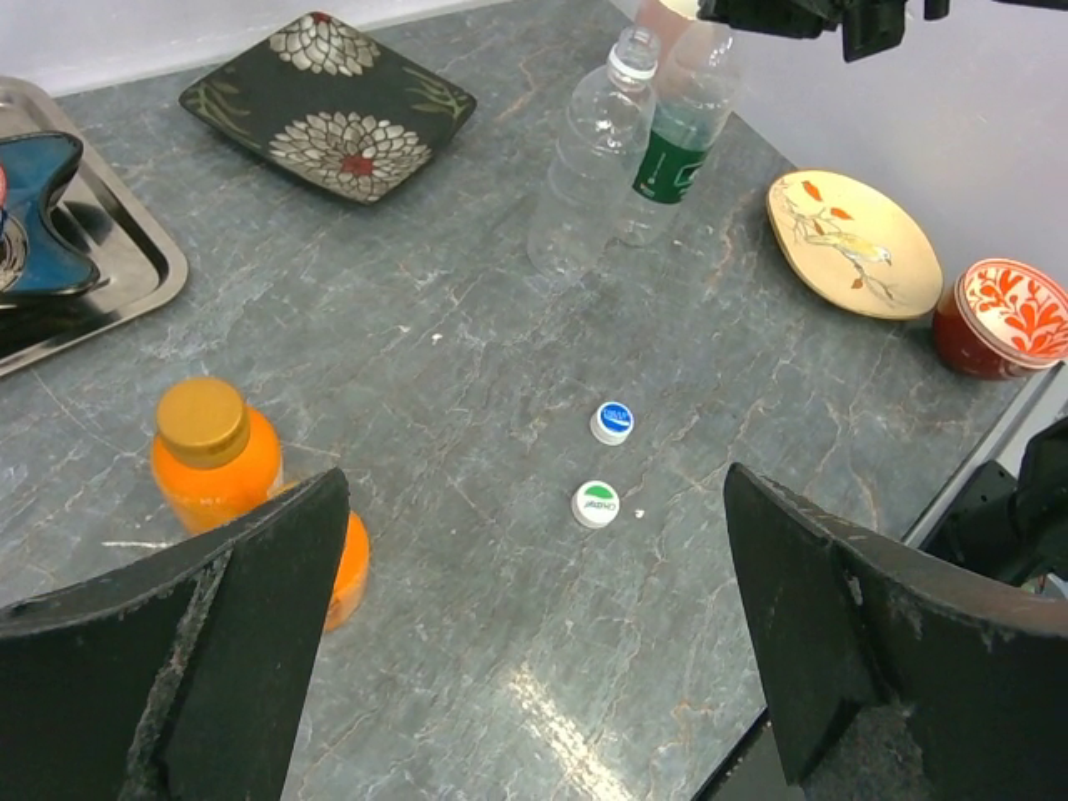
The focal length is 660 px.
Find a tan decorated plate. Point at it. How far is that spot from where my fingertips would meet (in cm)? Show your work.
Where the fingertips would meet: pixel (536, 484), depth ≈ 14.9 cm
Tan decorated plate: pixel (851, 242), depth ≈ 69.1 cm
Forward = object depth - fingertip depth = 69.1 - 14.9 = 54.2 cm
Right of the fingertips ≈ 32.9 cm
Down from the fingertips ≈ -18.9 cm
Straight-line distance = √(forward² + right² + down²) = √(54.2² + 32.9² + (-18.9)²) = 66.2 cm
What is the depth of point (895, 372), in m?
0.622
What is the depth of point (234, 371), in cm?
45.1
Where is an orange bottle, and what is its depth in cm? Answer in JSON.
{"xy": [217, 449], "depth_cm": 31.1}
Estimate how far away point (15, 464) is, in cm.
38.6
